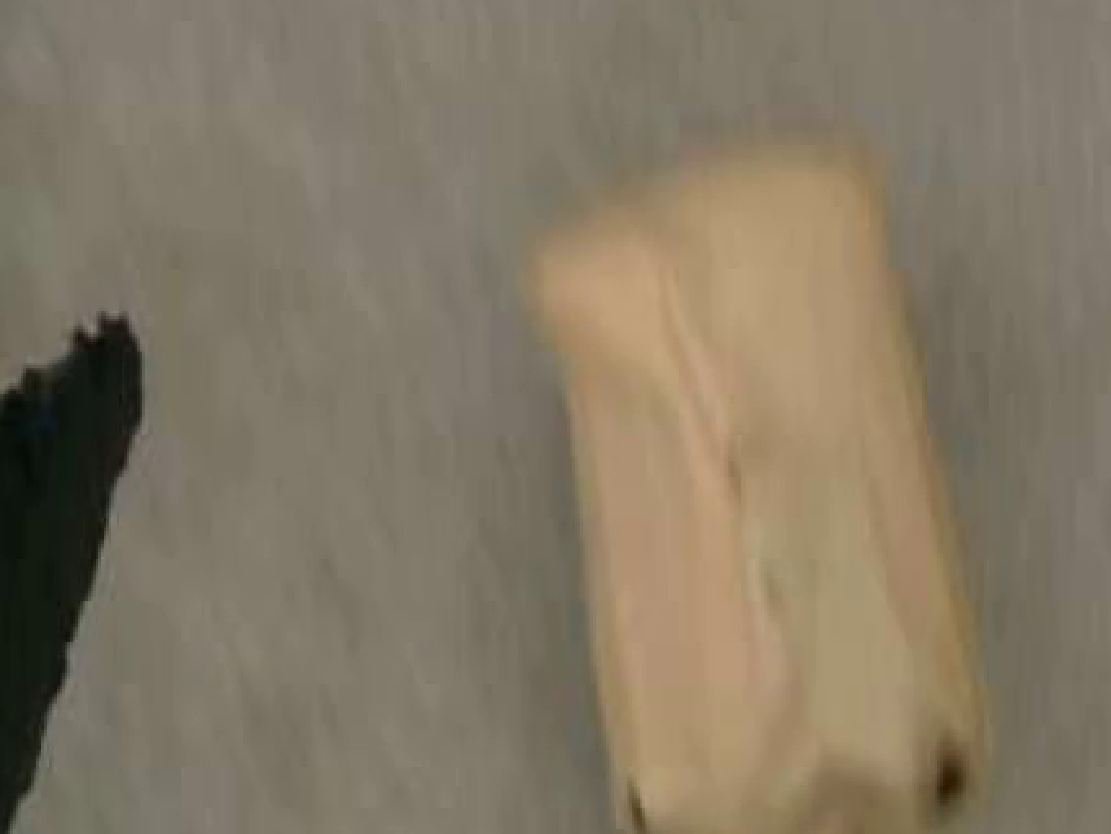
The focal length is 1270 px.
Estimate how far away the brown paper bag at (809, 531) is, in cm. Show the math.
Real span ≈ 8.8 cm
Opposite edges: (587, 572), (951, 506)
Span in pixels = √((951 − 587)² + (572 − 506)²) = 370 px
Distance = focal length × real span ÷ span in pixels = 1270 × 8.8 ÷ 370 = 30.2 cm
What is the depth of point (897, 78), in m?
0.406
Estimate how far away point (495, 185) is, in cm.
39.7
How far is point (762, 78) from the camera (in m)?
0.405
